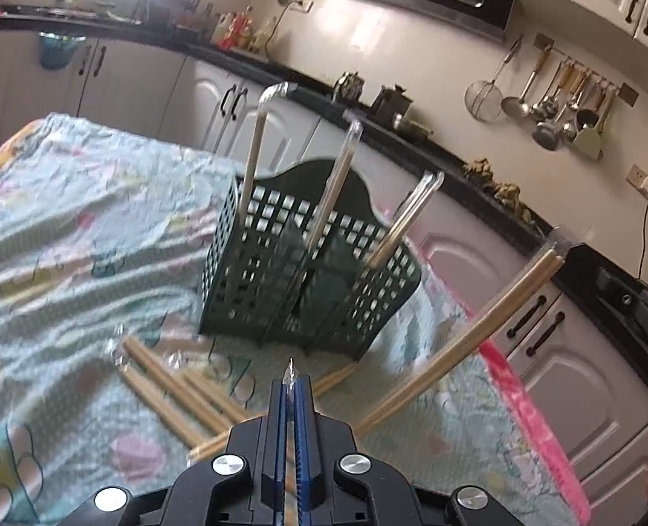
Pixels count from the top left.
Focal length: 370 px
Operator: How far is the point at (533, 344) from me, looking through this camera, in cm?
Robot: 73.2 cm
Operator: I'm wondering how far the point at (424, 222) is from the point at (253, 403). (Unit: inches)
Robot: 27.8 in
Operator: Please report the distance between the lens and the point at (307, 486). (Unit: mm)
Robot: 70 mm
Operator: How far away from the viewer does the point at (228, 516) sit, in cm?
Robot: 6.1 cm
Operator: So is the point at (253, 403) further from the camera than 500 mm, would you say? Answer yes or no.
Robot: No
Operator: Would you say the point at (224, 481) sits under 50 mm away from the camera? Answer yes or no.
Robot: No
